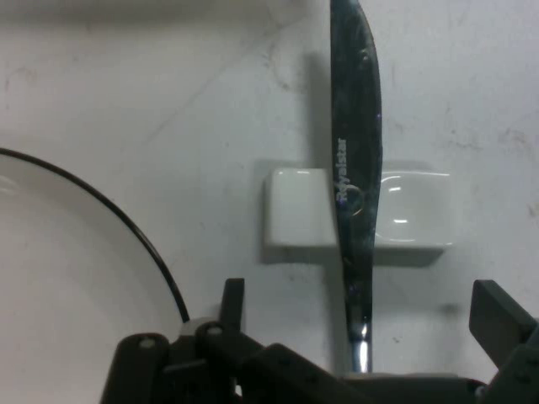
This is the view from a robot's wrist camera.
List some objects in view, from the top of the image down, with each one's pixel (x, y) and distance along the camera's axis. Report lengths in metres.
- black knife: [356, 108]; 0.183 m
- white ceramic rest: [415, 219]; 0.189 m
- white plate: [76, 281]; 0.198 m

